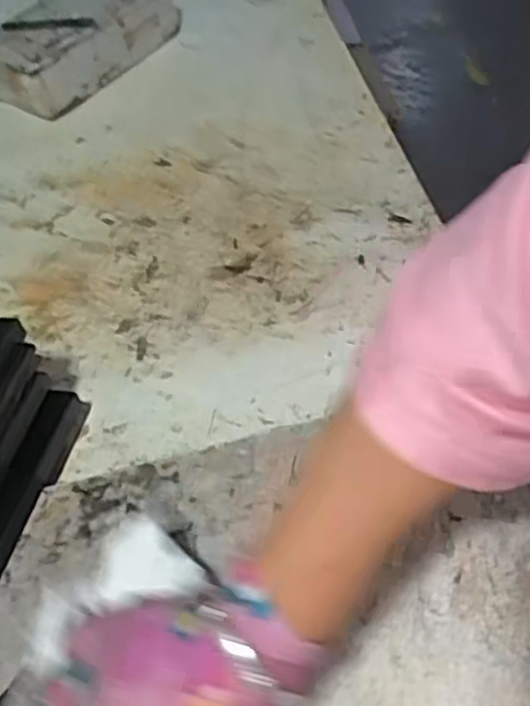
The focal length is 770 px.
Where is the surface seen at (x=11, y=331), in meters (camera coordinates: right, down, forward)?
(-0.167, -0.013, 0.544)

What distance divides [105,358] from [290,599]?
341mm

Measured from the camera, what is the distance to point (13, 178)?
0.817 meters

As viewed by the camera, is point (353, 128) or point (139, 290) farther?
point (353, 128)

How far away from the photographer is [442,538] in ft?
1.490

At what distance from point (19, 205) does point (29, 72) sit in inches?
6.29

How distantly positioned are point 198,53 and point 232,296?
0.408 metres

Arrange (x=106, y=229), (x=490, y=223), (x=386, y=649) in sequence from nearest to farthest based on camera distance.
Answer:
(x=490, y=223), (x=386, y=649), (x=106, y=229)

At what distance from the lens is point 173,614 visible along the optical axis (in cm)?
36.1

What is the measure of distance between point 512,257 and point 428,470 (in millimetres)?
99

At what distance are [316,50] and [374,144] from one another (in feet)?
0.631

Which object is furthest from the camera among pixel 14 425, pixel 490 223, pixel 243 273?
pixel 243 273

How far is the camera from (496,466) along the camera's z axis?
0.326 metres

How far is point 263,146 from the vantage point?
791mm

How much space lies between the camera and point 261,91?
2.693ft

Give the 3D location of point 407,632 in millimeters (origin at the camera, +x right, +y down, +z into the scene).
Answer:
(80, 158, 422)

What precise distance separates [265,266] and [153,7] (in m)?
0.439

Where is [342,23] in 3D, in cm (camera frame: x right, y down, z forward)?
(21.3, -88.6, 211.6)

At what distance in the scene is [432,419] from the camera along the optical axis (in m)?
0.317

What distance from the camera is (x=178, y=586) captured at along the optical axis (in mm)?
422

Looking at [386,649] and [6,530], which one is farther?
[6,530]

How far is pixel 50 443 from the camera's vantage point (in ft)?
1.830

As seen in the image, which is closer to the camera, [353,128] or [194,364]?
[194,364]
